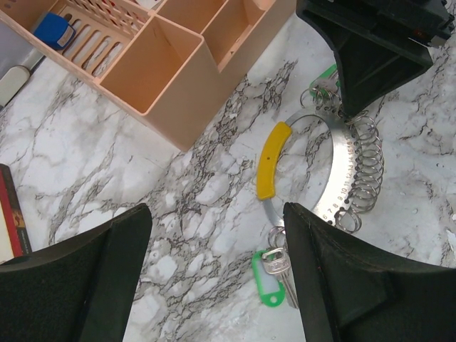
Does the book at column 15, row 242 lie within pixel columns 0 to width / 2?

yes

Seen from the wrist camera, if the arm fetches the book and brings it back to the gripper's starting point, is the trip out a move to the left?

yes

